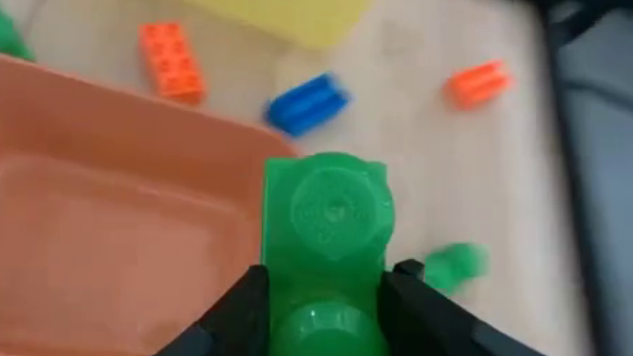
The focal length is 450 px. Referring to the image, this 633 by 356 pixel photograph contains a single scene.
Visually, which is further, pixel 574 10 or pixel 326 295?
pixel 574 10

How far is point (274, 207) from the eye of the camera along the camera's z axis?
0.094m

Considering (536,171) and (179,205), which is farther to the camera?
(536,171)

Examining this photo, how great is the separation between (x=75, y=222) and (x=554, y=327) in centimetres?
36.6

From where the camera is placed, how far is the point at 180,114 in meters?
0.237

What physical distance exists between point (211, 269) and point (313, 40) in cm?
21.9

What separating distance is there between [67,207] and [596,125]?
2.067m

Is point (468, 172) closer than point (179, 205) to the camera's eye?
No

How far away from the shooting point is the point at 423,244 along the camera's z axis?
35.5cm

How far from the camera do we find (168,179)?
0.279 m

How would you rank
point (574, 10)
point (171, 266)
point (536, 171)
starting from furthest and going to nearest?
point (574, 10) → point (536, 171) → point (171, 266)

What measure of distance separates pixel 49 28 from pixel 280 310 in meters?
0.311

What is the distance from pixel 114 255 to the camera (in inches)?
10.16

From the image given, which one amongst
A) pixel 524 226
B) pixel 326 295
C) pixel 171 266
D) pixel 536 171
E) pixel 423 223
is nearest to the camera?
pixel 326 295

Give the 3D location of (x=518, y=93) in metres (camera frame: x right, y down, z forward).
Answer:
(0.202, -0.084, 0.481)

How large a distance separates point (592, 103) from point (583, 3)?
159.6 centimetres

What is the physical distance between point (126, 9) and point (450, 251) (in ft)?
0.998

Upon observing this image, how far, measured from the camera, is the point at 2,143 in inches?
9.71

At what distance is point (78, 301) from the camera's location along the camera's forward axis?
24.0 centimetres

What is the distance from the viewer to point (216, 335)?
6.7 cm

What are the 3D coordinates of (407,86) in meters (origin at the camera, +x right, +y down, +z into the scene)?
(0.081, -0.082, 0.423)

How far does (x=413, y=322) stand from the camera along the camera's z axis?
0.077 metres

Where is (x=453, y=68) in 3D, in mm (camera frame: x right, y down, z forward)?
(131, -105, 458)
